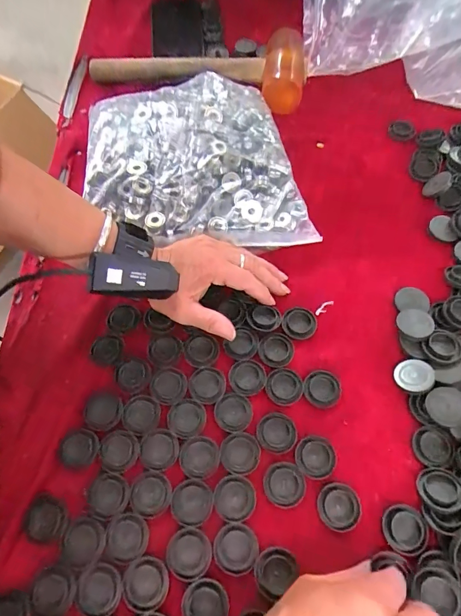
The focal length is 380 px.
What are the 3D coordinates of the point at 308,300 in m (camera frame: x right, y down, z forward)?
(0.079, -0.007, 0.382)

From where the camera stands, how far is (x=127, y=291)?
309 mm

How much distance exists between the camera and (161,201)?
15.83 inches

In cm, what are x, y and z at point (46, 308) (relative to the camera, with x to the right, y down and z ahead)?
(-18.6, 0.1, 38.5)

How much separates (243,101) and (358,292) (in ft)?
0.865

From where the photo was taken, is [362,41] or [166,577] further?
[362,41]

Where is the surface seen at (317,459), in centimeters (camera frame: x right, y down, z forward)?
(7.1, 12.4, 31.2)

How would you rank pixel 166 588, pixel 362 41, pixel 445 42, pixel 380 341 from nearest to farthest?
pixel 166 588, pixel 380 341, pixel 445 42, pixel 362 41

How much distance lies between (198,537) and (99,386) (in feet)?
0.495

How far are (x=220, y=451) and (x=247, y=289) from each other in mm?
144

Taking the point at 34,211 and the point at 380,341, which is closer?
the point at 34,211

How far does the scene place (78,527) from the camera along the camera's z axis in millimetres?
294

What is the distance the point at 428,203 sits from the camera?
432mm

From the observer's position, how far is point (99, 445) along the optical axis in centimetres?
32.2

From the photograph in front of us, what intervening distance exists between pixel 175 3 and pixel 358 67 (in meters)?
0.346

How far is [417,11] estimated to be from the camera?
42.4 centimetres

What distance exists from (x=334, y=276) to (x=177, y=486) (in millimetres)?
242

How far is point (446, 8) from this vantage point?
43.8 centimetres

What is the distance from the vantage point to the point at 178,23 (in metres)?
0.630

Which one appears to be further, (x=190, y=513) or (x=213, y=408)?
(x=213, y=408)

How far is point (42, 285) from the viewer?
0.392 m

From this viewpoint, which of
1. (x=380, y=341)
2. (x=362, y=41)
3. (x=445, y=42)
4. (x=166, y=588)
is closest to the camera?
(x=166, y=588)

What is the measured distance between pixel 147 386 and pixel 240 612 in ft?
0.595
